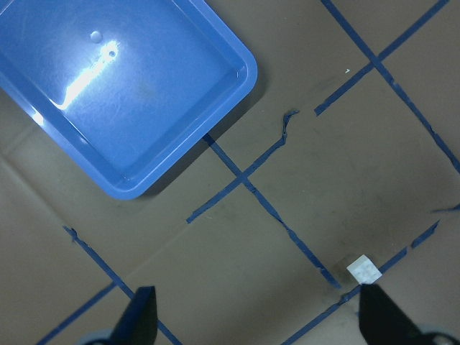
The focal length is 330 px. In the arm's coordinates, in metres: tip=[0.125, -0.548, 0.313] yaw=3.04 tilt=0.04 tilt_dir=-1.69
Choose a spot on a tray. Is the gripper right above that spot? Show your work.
Tray: at (125, 80)
Where the gripper would land: (240, 198)
Error right in the picture: about -0.154 m
Error up in the picture: about 0.165 m
Picture right, in the arm's axes = (cos(yaw), sin(yaw)) = (cos(3.04), sin(3.04)) = (-0.995, 0.101)
Picture up, in the arm's axes = (-sin(yaw), cos(yaw)) = (-0.101, -0.995)
Move = error right * picture right + error up * picture up = -0.154 * (-0.995, 0.101) + 0.165 * (-0.101, -0.995) = (0.137, -0.180) m
Goal = tip + move = (0.125, -0.548) + (0.137, -0.180) = (0.262, -0.728) m
Length of the move = sqrt(0.137^2 + (-0.180)^2) = 0.226 m
Lined up (within 0.02 m)? 0.226 >= 0.02, so no
